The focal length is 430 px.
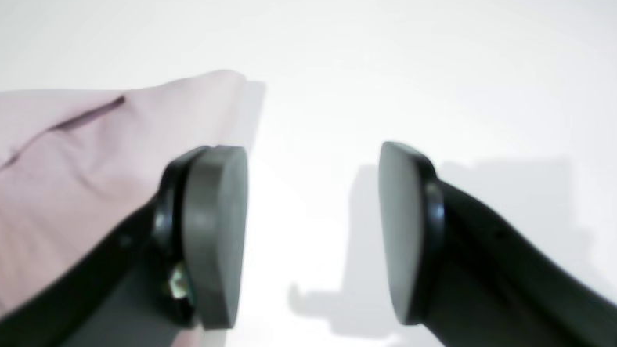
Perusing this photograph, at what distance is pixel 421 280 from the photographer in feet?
0.281

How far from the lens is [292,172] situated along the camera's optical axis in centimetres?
25.2

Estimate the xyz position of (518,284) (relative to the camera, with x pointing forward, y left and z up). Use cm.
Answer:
(6.4, -3.2, -1.7)

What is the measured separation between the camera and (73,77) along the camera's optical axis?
12.08 inches

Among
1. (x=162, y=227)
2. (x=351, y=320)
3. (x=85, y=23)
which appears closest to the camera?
(x=162, y=227)

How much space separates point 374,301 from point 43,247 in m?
0.199

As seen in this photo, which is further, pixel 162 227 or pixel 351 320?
pixel 351 320

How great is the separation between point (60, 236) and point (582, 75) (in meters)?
0.315

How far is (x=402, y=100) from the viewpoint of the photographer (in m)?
0.253

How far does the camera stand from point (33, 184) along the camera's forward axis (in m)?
0.266

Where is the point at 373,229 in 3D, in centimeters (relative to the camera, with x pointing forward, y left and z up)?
(23.3, -3.6, -3.0)

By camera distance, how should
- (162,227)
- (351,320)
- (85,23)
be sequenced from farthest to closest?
(85,23) → (351,320) → (162,227)

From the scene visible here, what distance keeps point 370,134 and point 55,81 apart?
0.229 meters

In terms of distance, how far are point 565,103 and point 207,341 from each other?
23.5 cm

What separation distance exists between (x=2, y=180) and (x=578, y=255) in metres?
0.332

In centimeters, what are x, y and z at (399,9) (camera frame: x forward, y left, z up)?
(27.2, -5.7, 10.3)

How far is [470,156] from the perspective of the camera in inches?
9.29

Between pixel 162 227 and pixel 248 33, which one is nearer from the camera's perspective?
pixel 162 227

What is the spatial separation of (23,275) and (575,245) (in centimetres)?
30.7

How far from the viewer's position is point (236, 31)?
291mm

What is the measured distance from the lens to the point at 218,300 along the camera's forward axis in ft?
0.291

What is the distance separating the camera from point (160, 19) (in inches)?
12.09

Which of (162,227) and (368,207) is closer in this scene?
(162,227)
